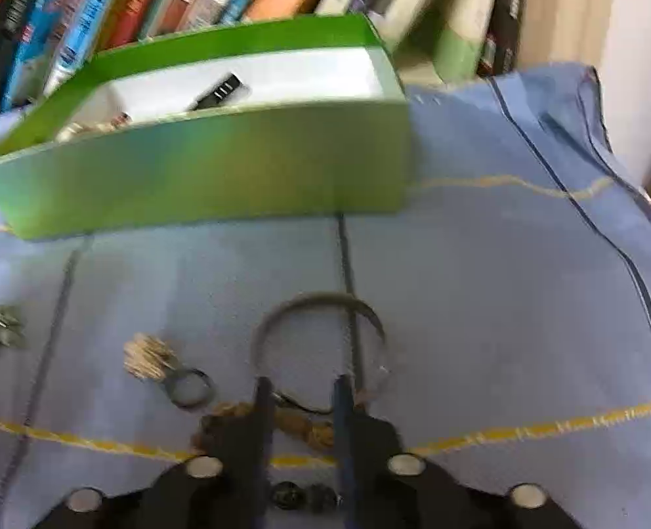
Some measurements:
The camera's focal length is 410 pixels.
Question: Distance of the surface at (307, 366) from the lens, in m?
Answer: 0.175 m

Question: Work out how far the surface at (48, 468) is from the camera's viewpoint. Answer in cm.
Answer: 13.9 cm

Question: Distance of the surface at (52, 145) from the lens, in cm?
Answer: 18.9 cm

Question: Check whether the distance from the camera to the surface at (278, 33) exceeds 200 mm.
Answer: yes

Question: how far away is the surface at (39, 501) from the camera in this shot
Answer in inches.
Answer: 5.0 in

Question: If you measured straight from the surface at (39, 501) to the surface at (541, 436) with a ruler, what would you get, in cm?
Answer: 22.5 cm

